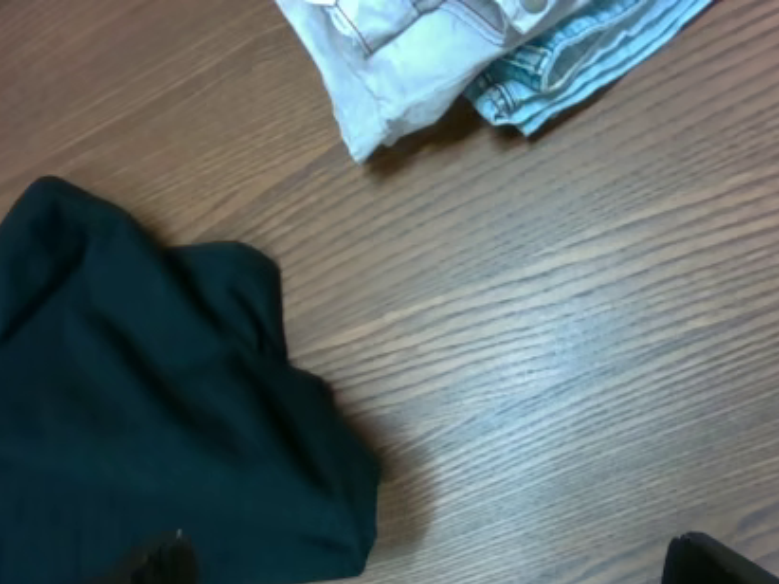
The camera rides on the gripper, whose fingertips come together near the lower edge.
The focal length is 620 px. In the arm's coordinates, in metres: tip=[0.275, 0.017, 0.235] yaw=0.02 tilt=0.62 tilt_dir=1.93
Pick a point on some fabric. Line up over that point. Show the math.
Fabric: at (588, 50)
Where the gripper would land: (535, 470)
Error right in the picture ≈ 0.036 m
Error up in the picture ≈ 0.225 m
Picture right, in the arm's axes = (cos(yaw), sin(yaw)) = (cos(0.02), sin(0.02)) = (1.000, 0.020)
Picture up, in the arm's axes = (-sin(yaw), cos(yaw)) = (-0.020, 1.000)
Move = error right × picture right + error up × picture up = 0.036 × (1.000, 0.020) + 0.225 × (-0.020, 1.000) = (0.032, 0.226) m
Target = tip + move = (0.275, 0.017) + (0.032, 0.226) = (0.307, 0.243) m
Distance to move = √(0.032² + 0.226²) = 0.228 m
Lined up before the move (within 0.02 m)? 0.228 ≥ 0.02, so no
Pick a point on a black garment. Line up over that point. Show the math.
Black garment: at (90, 418)
Where the gripper would land: (535, 470)
Error right in the picture ≈ -0.268 m
Error up in the picture ≈ 0.027 m
Picture right, in the arm's axes = (cos(yaw), sin(yaw)) = (cos(0.02), sin(0.02)) = (1.000, 0.020)
Picture up, in the arm's axes = (-sin(yaw), cos(yaw)) = (-0.020, 1.000)
Move = error right × picture right + error up × picture up = -0.268 × (1.000, 0.020) + 0.027 × (-0.020, 1.000) = (-0.269, 0.022) m
Target = tip + move = (0.275, 0.017) + (-0.269, 0.022) = (0.006, 0.039) m
Distance to move = √((-0.269)² + 0.022²) = 0.270 m
Lined up before the move (within 0.02 m)? 0.270 ≥ 0.02, so no
